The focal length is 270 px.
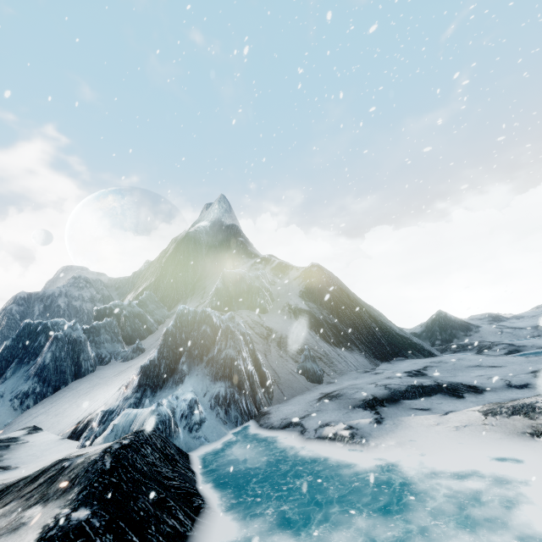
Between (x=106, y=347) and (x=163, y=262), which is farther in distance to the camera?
(x=163, y=262)

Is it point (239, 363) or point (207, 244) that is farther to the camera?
point (207, 244)

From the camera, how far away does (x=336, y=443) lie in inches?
297

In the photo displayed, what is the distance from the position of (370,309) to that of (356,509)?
74.4 ft

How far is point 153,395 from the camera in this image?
40.1 ft

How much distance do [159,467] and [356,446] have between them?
4.88m

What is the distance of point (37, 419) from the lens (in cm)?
1477

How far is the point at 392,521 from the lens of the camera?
4598 mm

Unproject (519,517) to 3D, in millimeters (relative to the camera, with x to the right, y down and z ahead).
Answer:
(3844, 3805, 4191)

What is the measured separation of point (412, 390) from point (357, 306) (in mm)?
14825

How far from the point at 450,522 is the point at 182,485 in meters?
5.08

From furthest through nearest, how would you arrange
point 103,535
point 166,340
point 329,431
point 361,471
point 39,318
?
point 39,318 → point 166,340 → point 329,431 → point 361,471 → point 103,535

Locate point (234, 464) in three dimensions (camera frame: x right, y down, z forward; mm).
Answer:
(-1085, 5699, 7980)

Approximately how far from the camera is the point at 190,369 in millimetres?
13484

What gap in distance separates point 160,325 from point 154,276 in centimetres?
1055

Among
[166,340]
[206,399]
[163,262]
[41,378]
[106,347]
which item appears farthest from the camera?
[163,262]

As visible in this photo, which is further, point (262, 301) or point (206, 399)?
point (262, 301)

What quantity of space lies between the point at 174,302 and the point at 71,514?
103 feet

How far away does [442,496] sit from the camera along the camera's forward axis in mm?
4969

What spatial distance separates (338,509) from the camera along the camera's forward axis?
5.13 meters

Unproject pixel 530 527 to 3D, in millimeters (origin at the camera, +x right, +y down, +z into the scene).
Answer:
(3805, 3755, 3973)

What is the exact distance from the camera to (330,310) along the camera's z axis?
920 inches

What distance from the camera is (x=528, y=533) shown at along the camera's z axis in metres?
3.88
